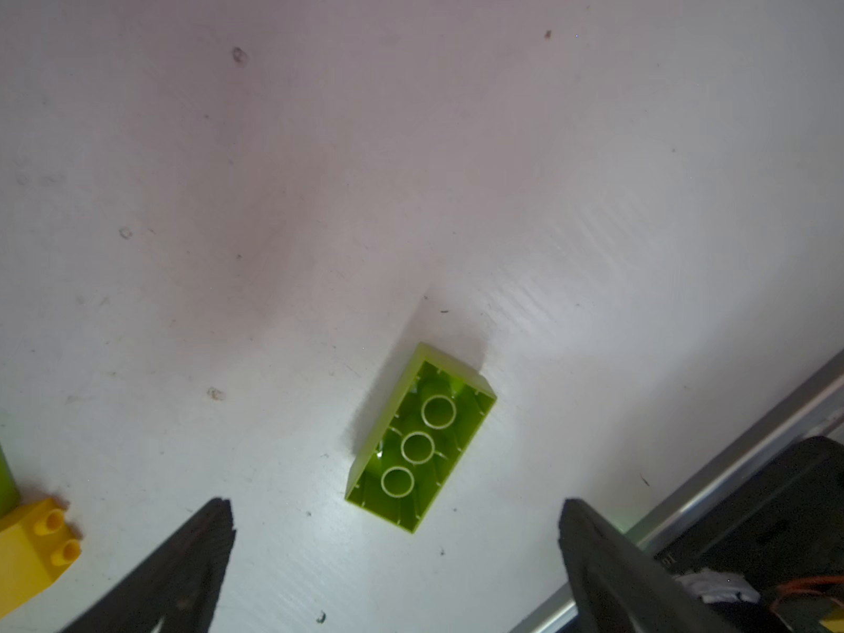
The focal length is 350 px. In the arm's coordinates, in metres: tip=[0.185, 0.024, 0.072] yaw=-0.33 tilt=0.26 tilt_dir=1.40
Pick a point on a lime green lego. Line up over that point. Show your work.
Lime green lego: at (442, 399)
Going straight down, the gripper lands at: (393, 426)
Offset right in the image ≈ 0.020 m
Offset up in the image ≈ 0.011 m
Image right, in the arm's axes = (cos(yaw), sin(yaw)) = (cos(-0.33), sin(-0.33)) = (0.946, -0.324)
Image up, in the arm's axes = (-sin(yaw), cos(yaw)) = (0.324, 0.946)
Move = offset right × image right + offset up × image up = 0.020 × (0.946, -0.324) + 0.011 × (0.324, 0.946) = (0.022, 0.004) m
Goal = tip + move = (0.185, 0.024) + (0.022, 0.004) = (0.207, 0.028) m
Distance to move = √(0.022² + 0.004²) = 0.022 m
Lined up before the move (within 0.02 m)? 0.022 ≥ 0.02, so no
